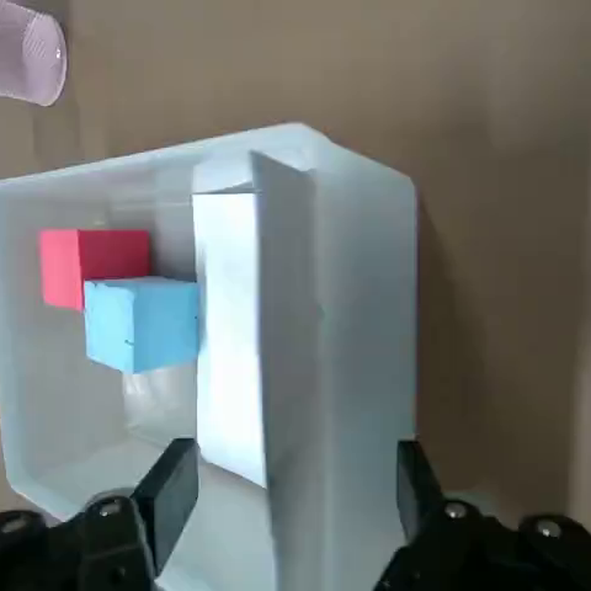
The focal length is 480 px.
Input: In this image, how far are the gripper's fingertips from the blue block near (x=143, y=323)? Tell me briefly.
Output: Roughly 21.6 cm.
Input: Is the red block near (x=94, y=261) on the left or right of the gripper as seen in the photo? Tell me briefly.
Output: Left, that's it.
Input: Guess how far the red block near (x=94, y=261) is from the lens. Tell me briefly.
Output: 36.3 cm, roughly.
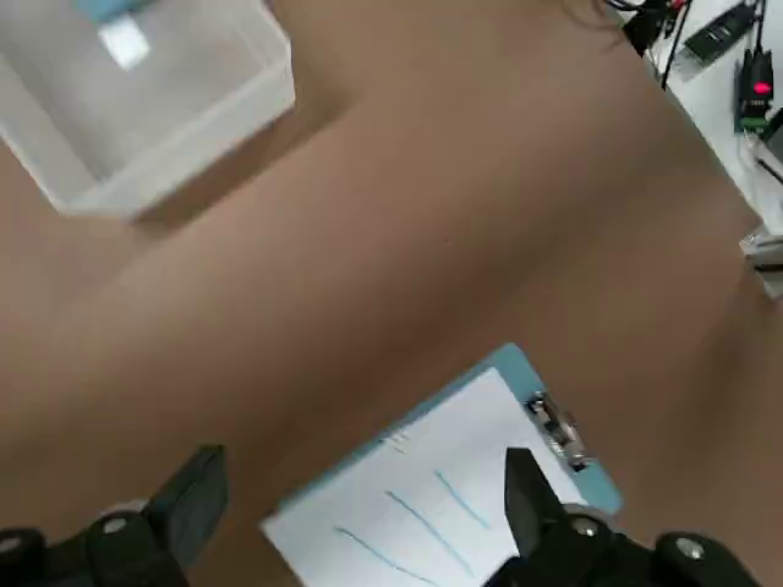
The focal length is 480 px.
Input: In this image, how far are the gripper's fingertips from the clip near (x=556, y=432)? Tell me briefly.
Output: Roughly 41.4 cm.
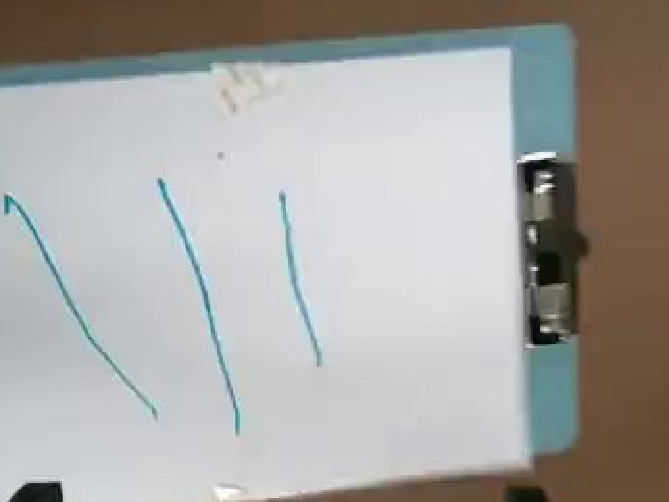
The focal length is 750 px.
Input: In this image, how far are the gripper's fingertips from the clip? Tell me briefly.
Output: Roughly 25.6 cm.
